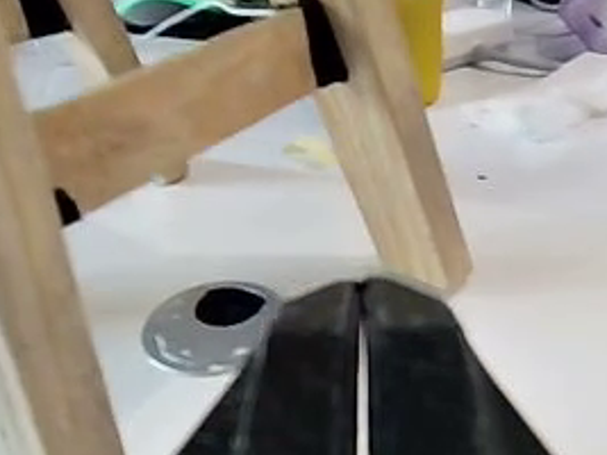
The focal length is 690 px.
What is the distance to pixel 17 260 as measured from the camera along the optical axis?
0.473 feet

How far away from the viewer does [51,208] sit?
0.149 metres

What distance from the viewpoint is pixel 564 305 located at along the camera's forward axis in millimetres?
272

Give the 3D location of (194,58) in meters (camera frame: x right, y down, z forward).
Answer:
(-0.030, -0.047, 0.200)

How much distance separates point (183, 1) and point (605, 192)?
1.609ft

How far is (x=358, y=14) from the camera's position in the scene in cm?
22.2

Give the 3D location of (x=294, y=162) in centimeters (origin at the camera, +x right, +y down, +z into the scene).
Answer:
(-0.5, -3.8, 41.6)

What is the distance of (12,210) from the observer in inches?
5.61

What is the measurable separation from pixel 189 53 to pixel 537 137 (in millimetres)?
279

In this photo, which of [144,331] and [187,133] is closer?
[187,133]

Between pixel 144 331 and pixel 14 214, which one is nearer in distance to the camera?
pixel 14 214

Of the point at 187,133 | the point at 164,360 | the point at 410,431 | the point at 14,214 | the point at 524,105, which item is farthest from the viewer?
the point at 524,105

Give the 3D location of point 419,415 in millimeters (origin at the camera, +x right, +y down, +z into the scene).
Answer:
(11, 18, 66)

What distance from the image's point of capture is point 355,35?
226 mm

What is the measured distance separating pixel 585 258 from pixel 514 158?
111mm

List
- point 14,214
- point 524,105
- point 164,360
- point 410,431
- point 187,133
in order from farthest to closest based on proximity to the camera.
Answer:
point 524,105 → point 164,360 → point 187,133 → point 14,214 → point 410,431

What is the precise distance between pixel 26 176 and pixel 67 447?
0.199 feet

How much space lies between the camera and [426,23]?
0.456m

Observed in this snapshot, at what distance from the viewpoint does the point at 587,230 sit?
1.047 feet

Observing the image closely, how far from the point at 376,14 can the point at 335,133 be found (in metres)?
0.048

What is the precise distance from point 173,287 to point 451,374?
0.252 metres

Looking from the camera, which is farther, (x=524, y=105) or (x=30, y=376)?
(x=524, y=105)

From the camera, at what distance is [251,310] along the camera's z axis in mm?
284
